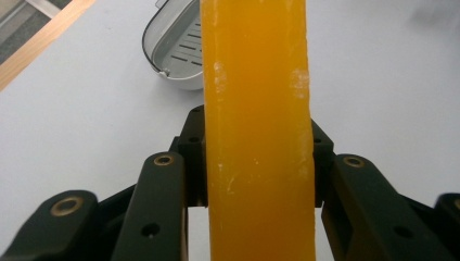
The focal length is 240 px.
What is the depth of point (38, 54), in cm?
34.5
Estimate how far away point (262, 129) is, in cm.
7.5
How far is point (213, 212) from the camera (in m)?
0.076
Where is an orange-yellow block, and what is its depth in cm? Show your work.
Position in the image: (259, 137)
Edges: (206, 132), (310, 128)
Span in the image = √((310 - 206)² + (132 - 128)²) = 104 px
True span ≈ 3.4 cm
Depth = focal length · true span / span in the image = 240 · 3.4 / 104 = 7.8 cm
